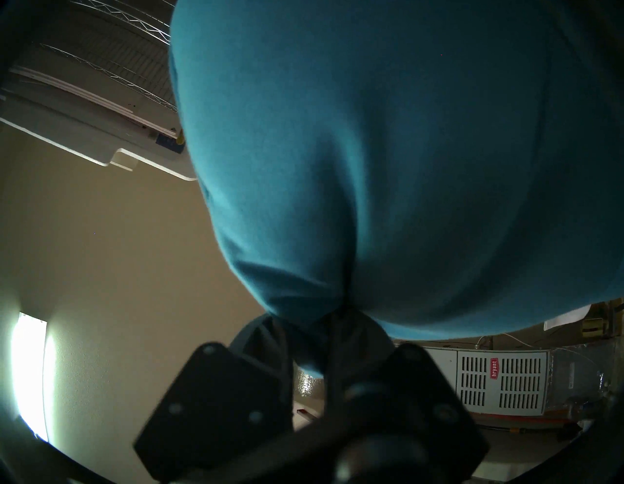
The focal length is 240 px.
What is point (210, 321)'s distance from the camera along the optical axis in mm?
1878

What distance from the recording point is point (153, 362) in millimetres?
1536

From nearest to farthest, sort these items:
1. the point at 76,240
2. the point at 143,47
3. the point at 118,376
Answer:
the point at 143,47 → the point at 76,240 → the point at 118,376

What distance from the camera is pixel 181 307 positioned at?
170.2 centimetres

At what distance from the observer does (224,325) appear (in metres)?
1.97

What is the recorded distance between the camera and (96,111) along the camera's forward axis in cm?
58.5

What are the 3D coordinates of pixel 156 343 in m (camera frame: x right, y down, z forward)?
(-1.109, 0.750, 1.563)

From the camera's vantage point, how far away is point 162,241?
1.58 metres

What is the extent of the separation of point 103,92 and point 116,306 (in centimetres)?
135.4

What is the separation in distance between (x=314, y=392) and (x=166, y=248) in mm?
1807

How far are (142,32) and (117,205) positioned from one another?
1100mm

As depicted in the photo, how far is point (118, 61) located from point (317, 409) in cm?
241.5

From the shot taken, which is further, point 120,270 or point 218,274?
point 218,274

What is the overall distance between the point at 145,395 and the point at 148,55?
2.04 meters

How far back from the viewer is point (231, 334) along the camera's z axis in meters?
2.02

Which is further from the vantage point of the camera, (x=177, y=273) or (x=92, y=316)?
(x=177, y=273)

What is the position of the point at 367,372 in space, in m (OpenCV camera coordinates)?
(0.017, 0.039, 0.067)

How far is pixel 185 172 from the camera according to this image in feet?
2.58

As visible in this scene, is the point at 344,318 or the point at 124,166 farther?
the point at 124,166

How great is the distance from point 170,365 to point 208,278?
0.72 metres

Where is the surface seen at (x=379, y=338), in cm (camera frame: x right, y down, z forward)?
(2.6, 3.6, 8.5)

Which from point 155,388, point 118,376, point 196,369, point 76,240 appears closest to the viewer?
point 196,369

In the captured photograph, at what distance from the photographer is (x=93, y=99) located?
552 mm
